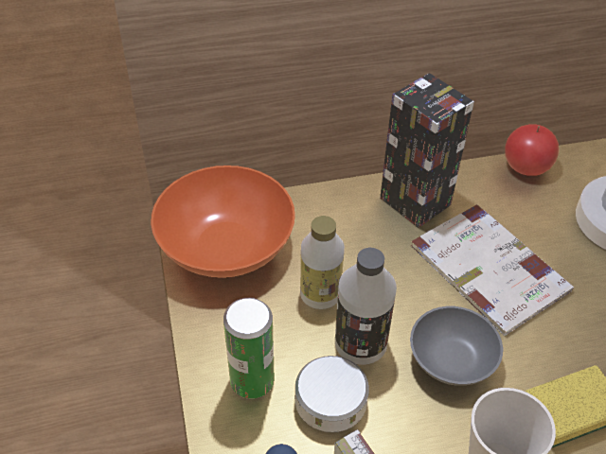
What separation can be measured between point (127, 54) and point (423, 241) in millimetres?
569

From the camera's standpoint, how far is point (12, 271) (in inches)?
77.60

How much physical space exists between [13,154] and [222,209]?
1.369 m

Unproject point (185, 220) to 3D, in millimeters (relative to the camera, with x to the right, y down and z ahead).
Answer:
(-164, -9, 1087)

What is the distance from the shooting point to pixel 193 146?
143.1 cm

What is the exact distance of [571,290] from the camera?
3.376ft

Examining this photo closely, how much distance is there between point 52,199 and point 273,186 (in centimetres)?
124.0

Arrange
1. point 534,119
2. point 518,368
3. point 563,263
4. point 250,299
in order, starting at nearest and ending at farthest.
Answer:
point 250,299
point 518,368
point 563,263
point 534,119

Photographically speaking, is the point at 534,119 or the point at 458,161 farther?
the point at 534,119

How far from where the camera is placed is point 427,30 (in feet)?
4.455

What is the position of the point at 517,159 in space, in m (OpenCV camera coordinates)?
(0.313, -0.099, 1.141)

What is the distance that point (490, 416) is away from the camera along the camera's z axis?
847 millimetres

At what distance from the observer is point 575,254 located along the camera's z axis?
1074mm

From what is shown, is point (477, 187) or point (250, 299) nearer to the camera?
point (250, 299)

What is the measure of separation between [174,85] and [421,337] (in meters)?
0.635

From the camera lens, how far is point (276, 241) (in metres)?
1.054

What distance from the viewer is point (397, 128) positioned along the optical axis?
40.41 inches
